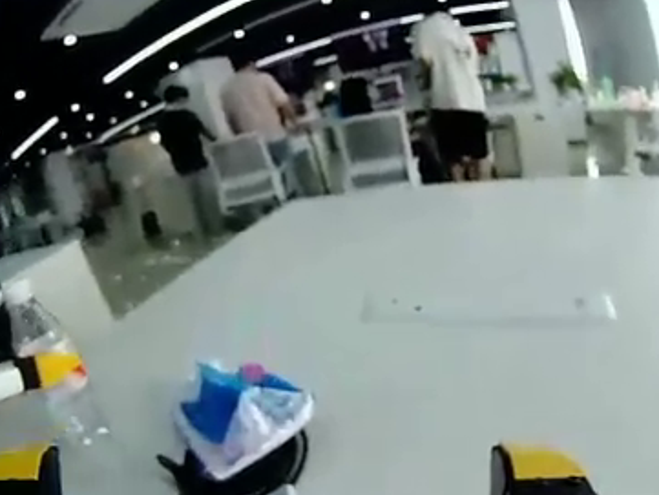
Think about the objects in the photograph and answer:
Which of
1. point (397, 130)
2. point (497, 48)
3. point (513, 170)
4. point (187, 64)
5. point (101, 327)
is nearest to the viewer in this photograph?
point (101, 327)

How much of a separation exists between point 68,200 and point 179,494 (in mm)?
5481

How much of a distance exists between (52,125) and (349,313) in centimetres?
562.3

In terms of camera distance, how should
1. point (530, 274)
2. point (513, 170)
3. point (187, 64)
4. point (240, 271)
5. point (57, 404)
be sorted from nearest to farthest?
point (57, 404) → point (530, 274) → point (240, 271) → point (513, 170) → point (187, 64)

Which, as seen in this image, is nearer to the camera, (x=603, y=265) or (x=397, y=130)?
(x=603, y=265)

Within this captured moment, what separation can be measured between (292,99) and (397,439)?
3.400 m

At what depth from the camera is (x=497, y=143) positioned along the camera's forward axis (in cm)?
282.4

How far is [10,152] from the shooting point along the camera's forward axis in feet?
12.467

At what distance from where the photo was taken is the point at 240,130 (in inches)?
116.90

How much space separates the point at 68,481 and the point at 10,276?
1690 millimetres

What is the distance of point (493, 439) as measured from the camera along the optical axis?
24.8cm

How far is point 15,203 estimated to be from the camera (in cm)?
384.9

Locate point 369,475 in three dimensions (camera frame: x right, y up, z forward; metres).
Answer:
(0.034, -0.163, 0.245)

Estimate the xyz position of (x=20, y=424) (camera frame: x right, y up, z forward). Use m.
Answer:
(-0.404, -0.231, 0.352)

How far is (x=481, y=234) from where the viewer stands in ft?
2.008

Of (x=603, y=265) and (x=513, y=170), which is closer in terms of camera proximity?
(x=603, y=265)

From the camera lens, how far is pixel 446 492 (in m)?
0.217

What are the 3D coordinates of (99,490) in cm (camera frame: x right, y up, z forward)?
(-20.1, -21.8, 25.2)

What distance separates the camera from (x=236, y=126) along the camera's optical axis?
9.769ft

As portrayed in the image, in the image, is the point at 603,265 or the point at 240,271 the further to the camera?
the point at 240,271

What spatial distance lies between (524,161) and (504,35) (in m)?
3.223

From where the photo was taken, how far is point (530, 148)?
8.401 feet

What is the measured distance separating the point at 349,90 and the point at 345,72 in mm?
624
